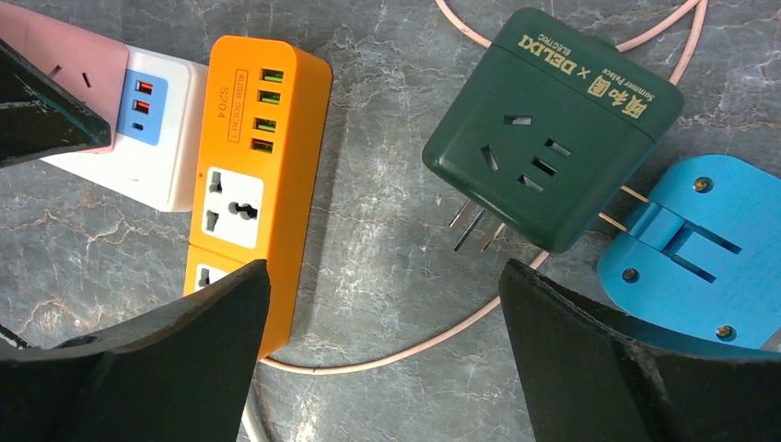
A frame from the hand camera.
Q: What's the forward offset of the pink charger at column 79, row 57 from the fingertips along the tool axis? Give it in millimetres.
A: Approx. 99 mm.
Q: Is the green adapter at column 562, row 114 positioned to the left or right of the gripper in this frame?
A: That's right.
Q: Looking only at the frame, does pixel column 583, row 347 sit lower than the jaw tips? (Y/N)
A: Y.
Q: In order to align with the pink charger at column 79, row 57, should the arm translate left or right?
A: Going by the photo, left.
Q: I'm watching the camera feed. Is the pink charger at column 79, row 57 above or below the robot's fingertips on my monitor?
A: The pink charger at column 79, row 57 appears above the robot's fingertips in the photo.
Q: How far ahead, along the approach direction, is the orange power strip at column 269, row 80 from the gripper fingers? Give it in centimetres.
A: 8 cm from the fingertips.
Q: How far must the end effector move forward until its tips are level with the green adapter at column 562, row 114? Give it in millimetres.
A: 15 mm or so.
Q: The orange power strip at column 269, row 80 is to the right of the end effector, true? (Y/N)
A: N
